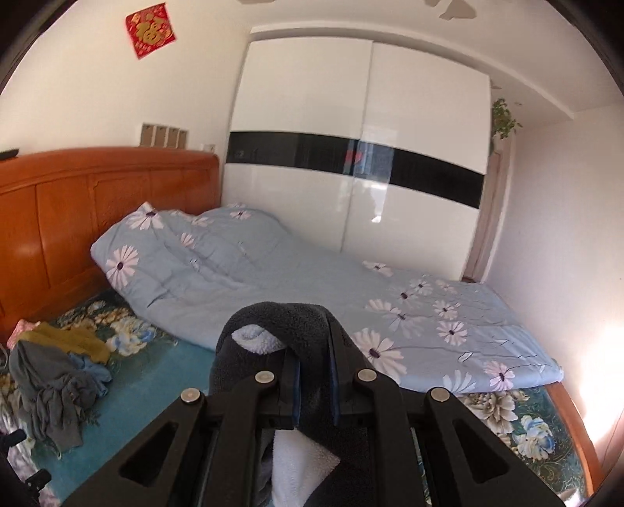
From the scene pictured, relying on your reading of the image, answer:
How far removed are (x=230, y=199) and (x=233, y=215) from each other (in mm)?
622

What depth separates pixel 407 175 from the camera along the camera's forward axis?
1.587m

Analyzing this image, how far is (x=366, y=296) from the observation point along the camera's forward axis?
1057mm

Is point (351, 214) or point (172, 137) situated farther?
point (351, 214)

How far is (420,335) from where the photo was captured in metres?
0.786

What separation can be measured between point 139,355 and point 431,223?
1.912 meters

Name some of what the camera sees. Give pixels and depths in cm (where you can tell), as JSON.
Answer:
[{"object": "white wardrobe", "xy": [351, 176], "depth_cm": 167.4}, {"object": "dark fleece-lined jacket", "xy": [273, 324]}]

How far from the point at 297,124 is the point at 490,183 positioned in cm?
296.5

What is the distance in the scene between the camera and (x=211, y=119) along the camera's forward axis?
148.9 cm

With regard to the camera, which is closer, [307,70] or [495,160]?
[307,70]

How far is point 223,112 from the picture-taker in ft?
5.170

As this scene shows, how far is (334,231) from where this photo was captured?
182.8 centimetres

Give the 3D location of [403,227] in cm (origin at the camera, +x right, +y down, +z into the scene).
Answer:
(70.0, -31.0, 171.6)

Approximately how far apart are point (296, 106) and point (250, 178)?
2.284 feet

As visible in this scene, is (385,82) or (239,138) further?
(239,138)

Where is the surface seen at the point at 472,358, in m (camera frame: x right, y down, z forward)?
(0.548, 0.306, 0.641)

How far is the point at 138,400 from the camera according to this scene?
1.371 ft

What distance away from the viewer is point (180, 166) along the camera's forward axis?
1.189 metres
